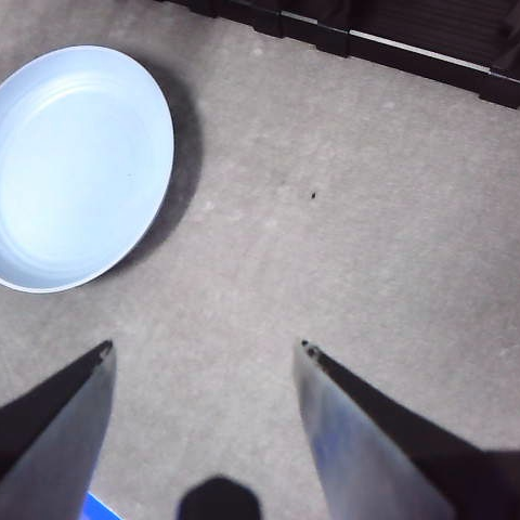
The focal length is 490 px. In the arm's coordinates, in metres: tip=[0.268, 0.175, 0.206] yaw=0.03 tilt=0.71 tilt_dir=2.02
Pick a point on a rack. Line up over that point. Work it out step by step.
Rack: at (421, 44)
Spot straight below the gripper: (309, 377)
Gap right in the picture ~ 0.082 m
Gap up in the picture ~ 0.207 m
Picture right, in the arm's axes = (cos(yaw), sin(yaw)) = (cos(0.03), sin(0.03)) = (1.000, 0.030)
Picture up, in the arm's axes = (-sin(yaw), cos(yaw)) = (-0.030, 1.000)
Move = gap right * picture right + gap up * picture up = 0.082 * (1.000, 0.030) + 0.207 * (-0.030, 1.000) = (0.076, 0.209) m
Goal = tip + move = (0.268, 0.175) + (0.076, 0.209) = (0.344, 0.384) m
Length of the move = sqrt(0.076**2 + 0.209**2) = 0.222 m
Lined up already (within 0.02 m)? 0.222 >= 0.02, so no
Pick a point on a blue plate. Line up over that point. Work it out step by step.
Blue plate: at (65, 167)
Spot straight below the gripper: (309, 377)
Gap right in the picture ~ -0.193 m
Gap up in the picture ~ 0.169 m
Picture right, in the arm's axes = (cos(yaw), sin(yaw)) = (cos(0.03), sin(0.03)) = (1.000, 0.030)
Picture up, in the arm's axes = (-sin(yaw), cos(yaw)) = (-0.030, 1.000)
Move = gap right * picture right + gap up * picture up = -0.193 * (1.000, 0.030) + 0.169 * (-0.030, 1.000) = (-0.198, 0.163) m
Goal = tip + move = (0.268, 0.175) + (-0.198, 0.163) = (0.070, 0.338) m
Length of the move = sqrt((-0.198)**2 + 0.163**2) = 0.256 m
Lined up already (within 0.02 m)? 0.256 >= 0.02, so no
